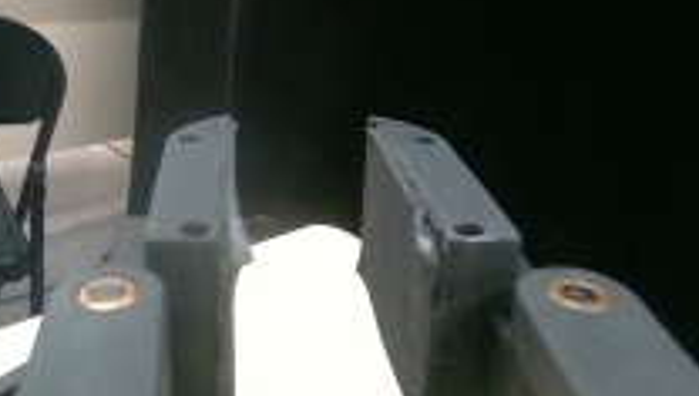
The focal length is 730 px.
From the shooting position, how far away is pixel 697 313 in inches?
50.36

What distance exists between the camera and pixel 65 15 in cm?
162.1

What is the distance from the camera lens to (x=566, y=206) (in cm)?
136.6

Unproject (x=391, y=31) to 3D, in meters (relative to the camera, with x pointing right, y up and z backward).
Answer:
(0.080, 0.339, -1.493)

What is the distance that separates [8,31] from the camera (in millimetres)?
817

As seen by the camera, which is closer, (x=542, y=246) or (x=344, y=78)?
(x=542, y=246)

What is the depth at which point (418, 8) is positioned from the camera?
4.745 ft

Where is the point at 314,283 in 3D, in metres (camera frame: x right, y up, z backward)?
(-0.032, -0.071, -0.622)

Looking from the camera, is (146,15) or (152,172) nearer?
(146,15)

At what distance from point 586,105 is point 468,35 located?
0.248m

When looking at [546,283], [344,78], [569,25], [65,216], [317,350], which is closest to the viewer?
[546,283]

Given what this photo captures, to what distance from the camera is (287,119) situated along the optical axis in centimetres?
168.9

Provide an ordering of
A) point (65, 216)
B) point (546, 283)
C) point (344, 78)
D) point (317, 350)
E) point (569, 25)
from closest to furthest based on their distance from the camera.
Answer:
1. point (546, 283)
2. point (317, 350)
3. point (569, 25)
4. point (344, 78)
5. point (65, 216)

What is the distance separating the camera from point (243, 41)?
1609 mm

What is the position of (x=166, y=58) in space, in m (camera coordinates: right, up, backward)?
(-0.390, 0.295, -1.494)

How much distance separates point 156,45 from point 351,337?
107.1cm

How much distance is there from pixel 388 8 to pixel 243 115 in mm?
465

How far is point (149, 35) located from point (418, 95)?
22.10 inches

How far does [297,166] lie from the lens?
1.706 metres

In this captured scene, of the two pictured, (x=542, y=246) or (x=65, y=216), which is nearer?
(x=542, y=246)

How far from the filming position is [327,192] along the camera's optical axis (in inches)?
65.90

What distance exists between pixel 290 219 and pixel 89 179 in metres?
0.658

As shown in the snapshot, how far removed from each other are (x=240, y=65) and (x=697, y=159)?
0.921 meters
